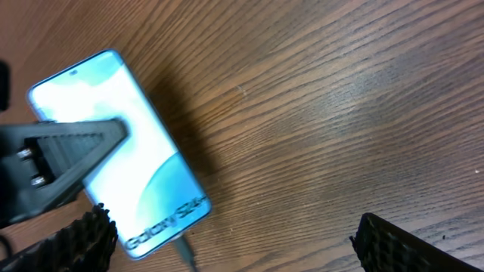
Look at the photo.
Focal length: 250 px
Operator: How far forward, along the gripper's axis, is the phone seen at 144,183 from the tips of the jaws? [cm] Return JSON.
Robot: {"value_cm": 8.4}
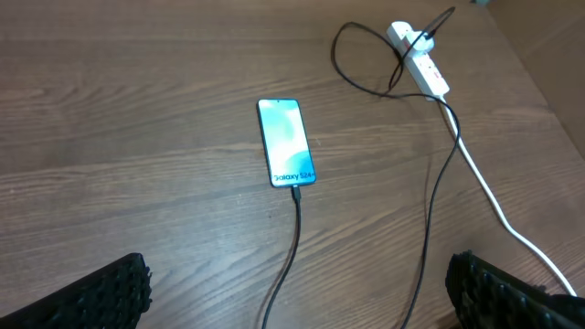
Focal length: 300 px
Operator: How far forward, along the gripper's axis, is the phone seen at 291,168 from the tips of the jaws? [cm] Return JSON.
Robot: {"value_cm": 35.6}
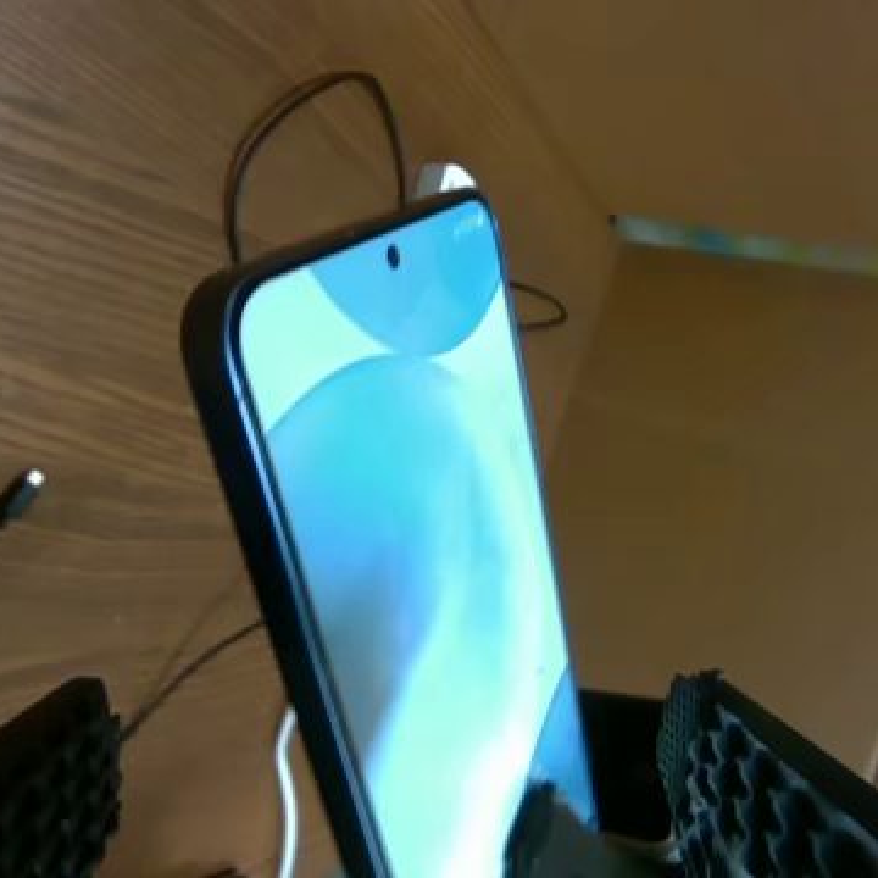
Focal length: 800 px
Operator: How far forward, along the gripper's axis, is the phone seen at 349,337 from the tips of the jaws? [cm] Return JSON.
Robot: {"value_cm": 2.8}
